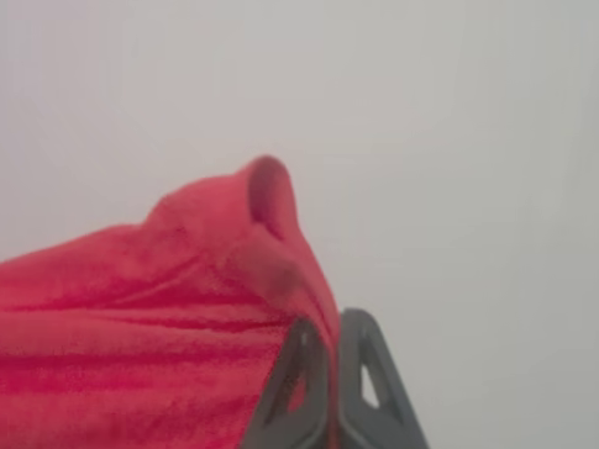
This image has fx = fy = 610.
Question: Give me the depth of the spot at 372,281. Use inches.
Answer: 13.8 in.

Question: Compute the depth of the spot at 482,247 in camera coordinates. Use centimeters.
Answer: 34.9 cm.

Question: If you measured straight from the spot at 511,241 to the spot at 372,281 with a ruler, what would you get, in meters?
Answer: 0.085 m.

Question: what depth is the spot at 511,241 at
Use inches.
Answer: 13.8 in.

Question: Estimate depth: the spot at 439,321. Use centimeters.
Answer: 35.7 cm.

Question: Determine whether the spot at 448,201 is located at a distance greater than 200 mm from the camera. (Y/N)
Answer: Y.

